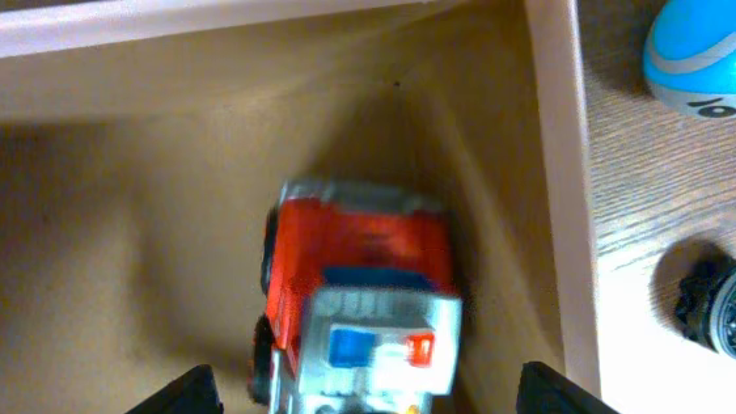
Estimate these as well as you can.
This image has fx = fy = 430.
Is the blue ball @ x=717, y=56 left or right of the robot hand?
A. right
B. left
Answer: A
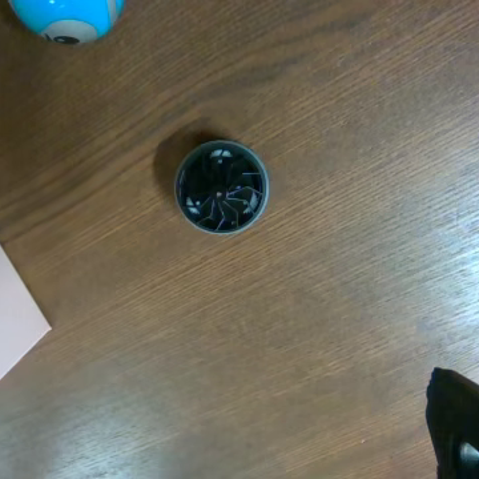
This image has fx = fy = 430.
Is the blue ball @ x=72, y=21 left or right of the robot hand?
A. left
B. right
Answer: A
